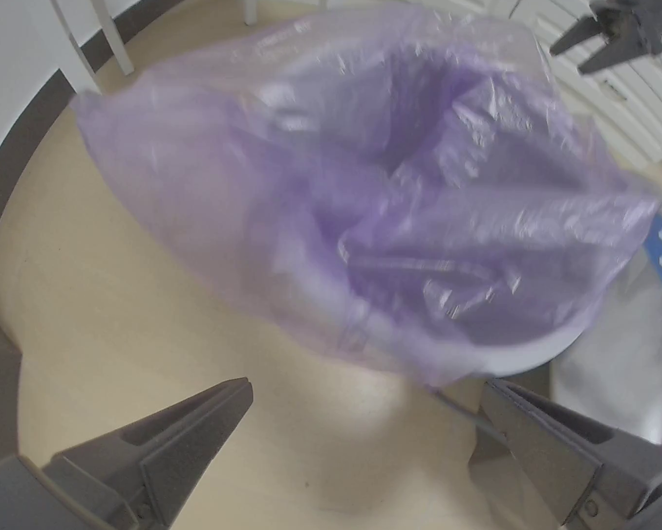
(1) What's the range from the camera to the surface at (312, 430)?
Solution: It's roughly 28.6 centimetres from the lens.
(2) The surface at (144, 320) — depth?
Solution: I'd say 30.9 centimetres.
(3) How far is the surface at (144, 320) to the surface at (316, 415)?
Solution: Best guess: 26.3 centimetres.
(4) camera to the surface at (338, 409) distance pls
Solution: That's 29.5 centimetres.
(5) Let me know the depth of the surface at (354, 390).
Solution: 30.2 centimetres, roughly.
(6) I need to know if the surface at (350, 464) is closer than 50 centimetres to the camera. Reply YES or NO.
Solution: YES.
